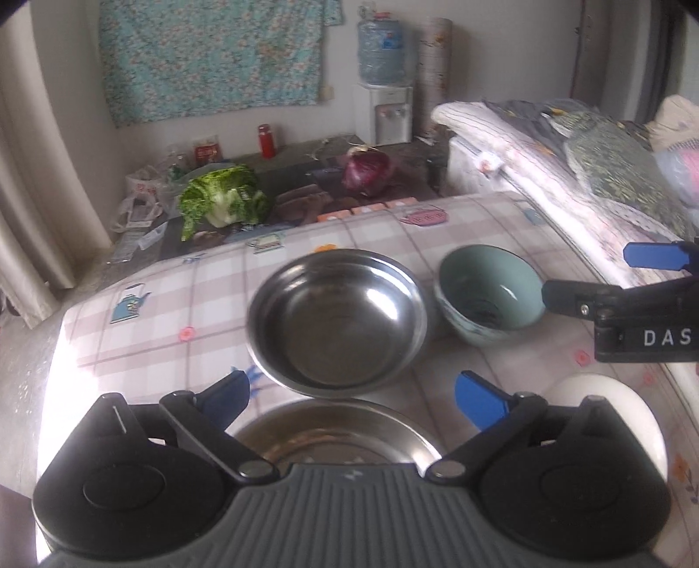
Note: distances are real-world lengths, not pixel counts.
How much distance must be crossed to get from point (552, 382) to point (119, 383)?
1.535ft

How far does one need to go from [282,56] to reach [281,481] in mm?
1961

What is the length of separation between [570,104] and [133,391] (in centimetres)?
116.3

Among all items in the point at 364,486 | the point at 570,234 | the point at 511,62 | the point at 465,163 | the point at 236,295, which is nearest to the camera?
the point at 364,486

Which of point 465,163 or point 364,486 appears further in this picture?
point 465,163

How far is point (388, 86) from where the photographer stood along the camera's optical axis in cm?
150.3

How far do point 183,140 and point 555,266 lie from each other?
1.962m

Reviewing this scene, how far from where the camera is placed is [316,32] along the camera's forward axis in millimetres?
1345

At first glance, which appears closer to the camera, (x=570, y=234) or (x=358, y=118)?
(x=570, y=234)

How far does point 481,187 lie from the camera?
66.8 centimetres

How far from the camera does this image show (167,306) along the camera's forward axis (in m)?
0.370

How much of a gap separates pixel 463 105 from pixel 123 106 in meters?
1.793

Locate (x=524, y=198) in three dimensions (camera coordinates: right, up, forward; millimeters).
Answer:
(305, 178, 503)

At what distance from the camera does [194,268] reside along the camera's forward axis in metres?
0.417

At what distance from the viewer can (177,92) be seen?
1339mm

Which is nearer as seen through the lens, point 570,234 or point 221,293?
point 221,293

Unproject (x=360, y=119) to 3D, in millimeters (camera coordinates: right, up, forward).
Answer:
(45, 1066, 1733)

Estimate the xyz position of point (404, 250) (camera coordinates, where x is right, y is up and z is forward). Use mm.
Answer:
(67, 62, 414)

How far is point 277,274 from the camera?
0.324 metres

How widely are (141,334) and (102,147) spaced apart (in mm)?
1603

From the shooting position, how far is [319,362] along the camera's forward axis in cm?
30.5

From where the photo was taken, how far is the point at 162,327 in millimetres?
347

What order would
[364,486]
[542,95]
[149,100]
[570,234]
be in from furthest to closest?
[542,95]
[149,100]
[570,234]
[364,486]
